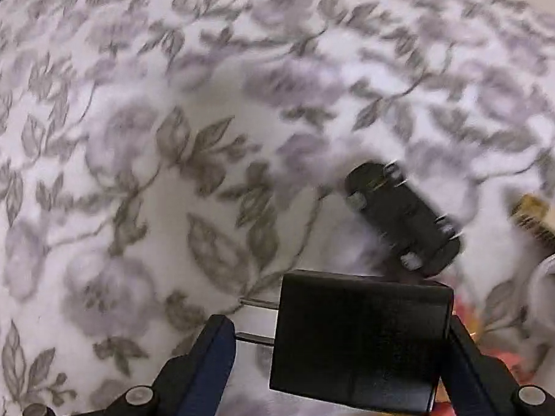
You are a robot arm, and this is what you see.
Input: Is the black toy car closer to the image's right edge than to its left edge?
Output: yes
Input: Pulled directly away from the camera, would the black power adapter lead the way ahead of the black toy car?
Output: no
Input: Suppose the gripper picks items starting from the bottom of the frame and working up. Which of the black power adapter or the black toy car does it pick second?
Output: the black toy car
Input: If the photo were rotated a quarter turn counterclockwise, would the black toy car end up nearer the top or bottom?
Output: top
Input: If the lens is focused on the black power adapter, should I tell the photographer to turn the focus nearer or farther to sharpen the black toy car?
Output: farther
